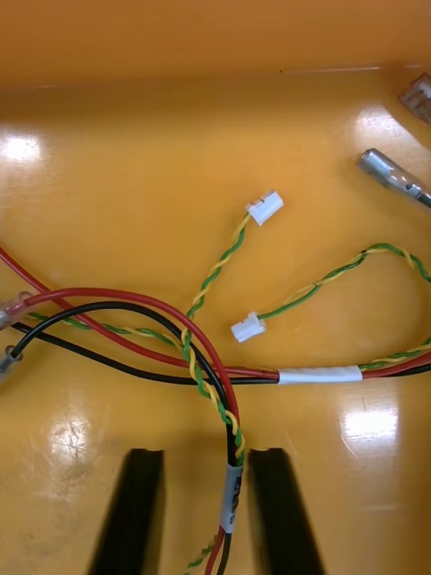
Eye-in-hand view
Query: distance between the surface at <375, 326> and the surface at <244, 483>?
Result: 0.063 m.
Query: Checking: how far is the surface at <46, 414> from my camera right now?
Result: 0.104 m.
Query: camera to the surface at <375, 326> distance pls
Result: 0.100 m.
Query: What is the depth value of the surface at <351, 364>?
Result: 0.103 m.
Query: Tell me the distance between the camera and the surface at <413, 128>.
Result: 0.085 m.
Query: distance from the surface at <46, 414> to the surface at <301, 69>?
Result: 0.115 m.
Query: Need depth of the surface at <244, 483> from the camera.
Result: 0.111 m.
